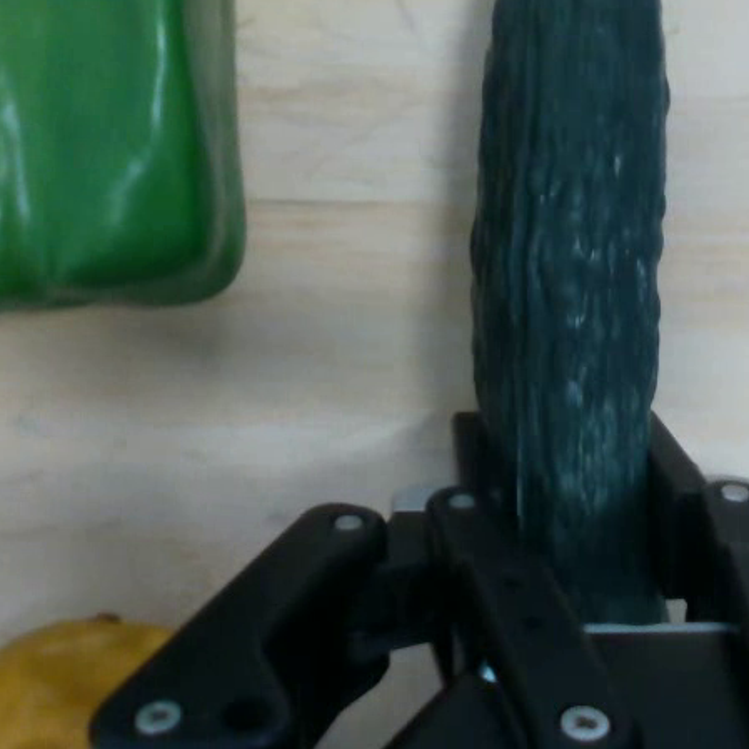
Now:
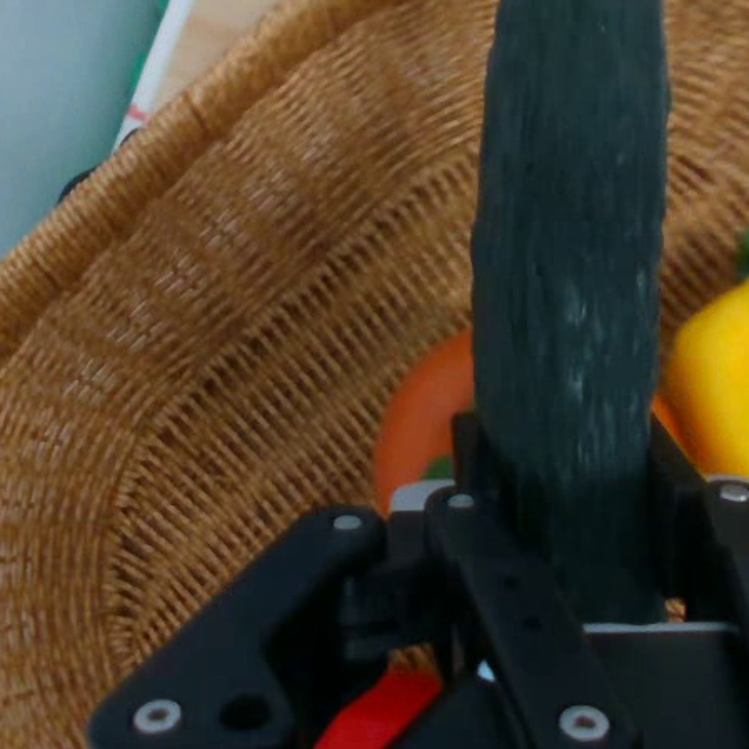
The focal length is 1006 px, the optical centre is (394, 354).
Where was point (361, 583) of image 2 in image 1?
moved
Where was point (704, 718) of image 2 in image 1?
on the gripper
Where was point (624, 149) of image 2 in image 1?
moved
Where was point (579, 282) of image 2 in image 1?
moved
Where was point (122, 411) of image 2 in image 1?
out of view
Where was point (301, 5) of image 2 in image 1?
out of view
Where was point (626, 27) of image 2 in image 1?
moved
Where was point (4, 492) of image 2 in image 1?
out of view
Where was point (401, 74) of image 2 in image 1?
out of view
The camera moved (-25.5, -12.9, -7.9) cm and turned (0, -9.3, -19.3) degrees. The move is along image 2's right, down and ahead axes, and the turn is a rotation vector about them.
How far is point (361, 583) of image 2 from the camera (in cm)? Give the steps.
Match in image 1: it moved, so can't triangulate
Depth ≈ 14.0 cm
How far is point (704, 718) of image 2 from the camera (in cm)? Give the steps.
Match in image 1: it moves with the camera, so can't triangulate
Depth ≈ 10.3 cm
